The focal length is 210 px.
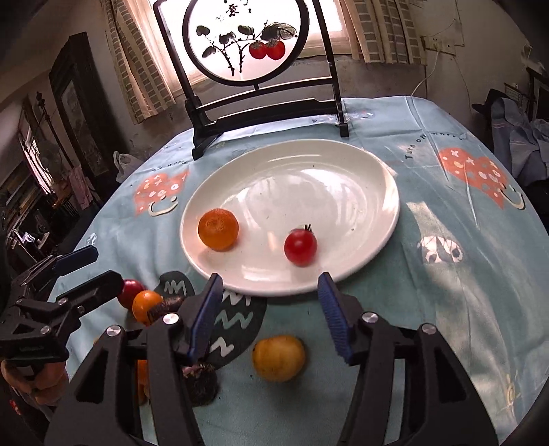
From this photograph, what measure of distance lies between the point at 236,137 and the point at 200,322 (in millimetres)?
484

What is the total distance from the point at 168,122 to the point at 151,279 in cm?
128.8

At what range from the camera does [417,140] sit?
0.919 ft

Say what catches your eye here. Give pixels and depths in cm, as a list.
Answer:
- white plate [343,164]: 27.5 cm
- orange mandarin [218,229]: 21.5 cm
- yellow-orange fruit [279,358]: 11.8 cm
- red cherry tomato [300,246]: 17.9 cm
- black-framed round painted screen [254,68]: 36.3 cm

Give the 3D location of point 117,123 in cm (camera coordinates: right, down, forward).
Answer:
(-120.6, -78.8, 118.1)

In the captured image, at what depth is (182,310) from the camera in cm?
8.5

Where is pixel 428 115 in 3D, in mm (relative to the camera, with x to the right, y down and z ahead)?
(361, -251, 338)

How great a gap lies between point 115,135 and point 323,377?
5.974ft

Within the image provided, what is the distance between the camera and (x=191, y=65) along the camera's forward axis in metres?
0.879

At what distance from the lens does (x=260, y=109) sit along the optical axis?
434 mm

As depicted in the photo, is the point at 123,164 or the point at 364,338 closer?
the point at 364,338

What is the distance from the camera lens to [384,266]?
171 mm

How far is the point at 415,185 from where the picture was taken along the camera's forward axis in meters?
0.214

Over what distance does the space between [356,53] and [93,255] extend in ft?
3.425

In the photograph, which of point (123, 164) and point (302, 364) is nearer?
point (302, 364)

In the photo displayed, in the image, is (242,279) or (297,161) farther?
(297,161)

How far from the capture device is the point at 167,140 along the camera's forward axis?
124.6 cm

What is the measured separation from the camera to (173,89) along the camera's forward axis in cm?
96.8
